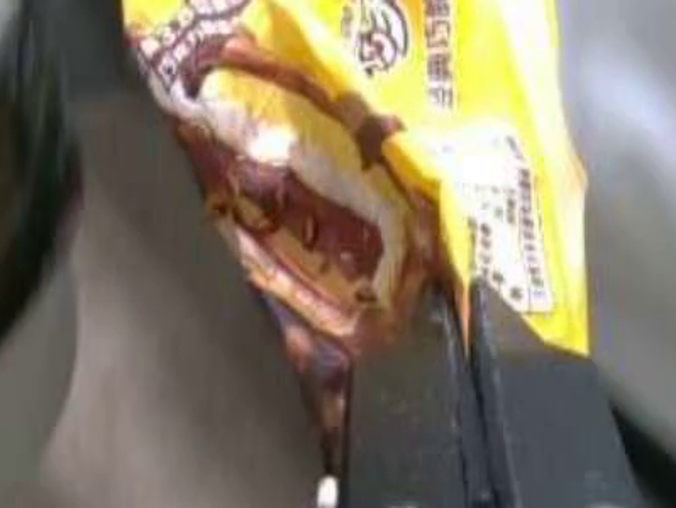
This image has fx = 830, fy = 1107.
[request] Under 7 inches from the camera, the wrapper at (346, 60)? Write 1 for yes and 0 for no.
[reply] 1
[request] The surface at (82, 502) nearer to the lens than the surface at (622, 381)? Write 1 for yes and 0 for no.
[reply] 0
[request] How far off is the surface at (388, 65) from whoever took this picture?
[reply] approximately 5.8 inches
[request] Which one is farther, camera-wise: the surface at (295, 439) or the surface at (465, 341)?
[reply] the surface at (295, 439)
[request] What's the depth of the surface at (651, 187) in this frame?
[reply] approximately 9.9 inches
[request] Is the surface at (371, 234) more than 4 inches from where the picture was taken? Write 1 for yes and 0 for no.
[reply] 1
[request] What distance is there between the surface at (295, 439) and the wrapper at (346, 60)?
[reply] approximately 22.1 inches
